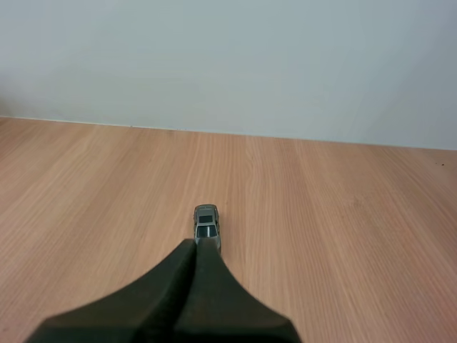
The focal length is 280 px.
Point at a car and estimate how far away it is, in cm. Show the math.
Pixel: (205, 214)
Endpoints: (194, 228), (219, 228)
Size in the image = 219 - 194 = 25 px
Physical size ≈ 2.6 cm
Distance from the camera = focal length * physical size / size in the image = 280 * 2.6 / 25 = 29.1 cm
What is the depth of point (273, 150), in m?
0.448
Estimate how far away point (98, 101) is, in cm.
46.4
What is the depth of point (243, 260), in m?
0.271
